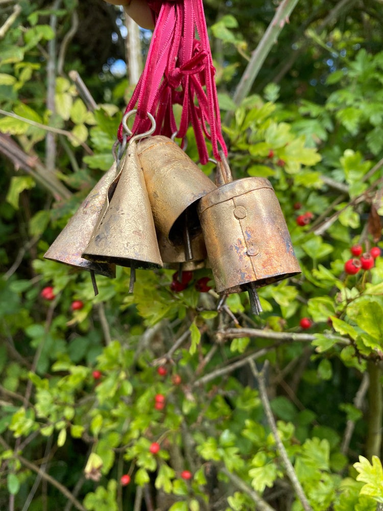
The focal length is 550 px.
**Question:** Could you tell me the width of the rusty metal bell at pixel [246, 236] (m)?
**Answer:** 0.039

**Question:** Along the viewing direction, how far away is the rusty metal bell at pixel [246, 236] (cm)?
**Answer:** 26.1

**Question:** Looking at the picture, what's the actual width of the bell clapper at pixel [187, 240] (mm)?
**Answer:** 4

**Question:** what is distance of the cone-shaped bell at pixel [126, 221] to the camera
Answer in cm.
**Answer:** 25.7

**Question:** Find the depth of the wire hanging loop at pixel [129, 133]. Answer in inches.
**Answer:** 11.1

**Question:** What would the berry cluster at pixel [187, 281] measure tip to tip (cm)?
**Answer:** 2.4

